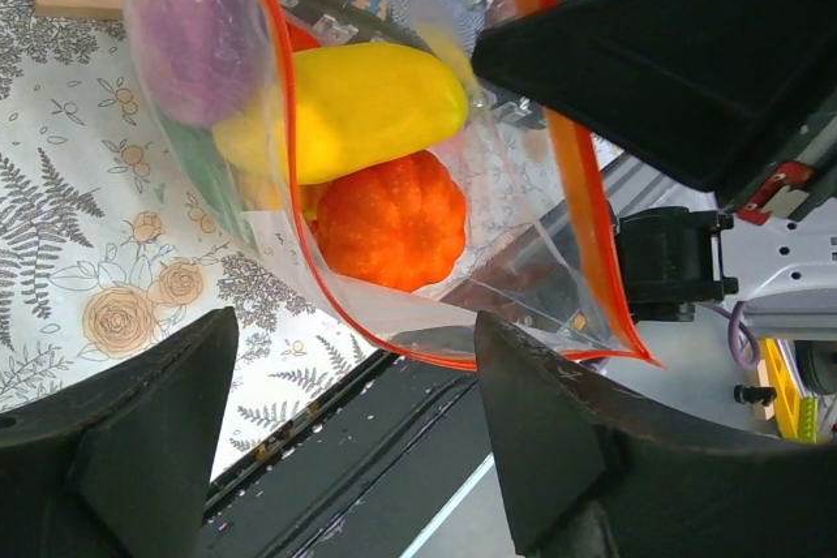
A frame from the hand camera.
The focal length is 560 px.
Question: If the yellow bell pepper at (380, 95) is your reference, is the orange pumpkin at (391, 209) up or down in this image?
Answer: down

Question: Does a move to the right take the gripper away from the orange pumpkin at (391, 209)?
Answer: No

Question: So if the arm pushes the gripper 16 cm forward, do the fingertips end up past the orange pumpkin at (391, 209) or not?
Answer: Yes

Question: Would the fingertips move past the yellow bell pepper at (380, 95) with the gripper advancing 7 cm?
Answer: No

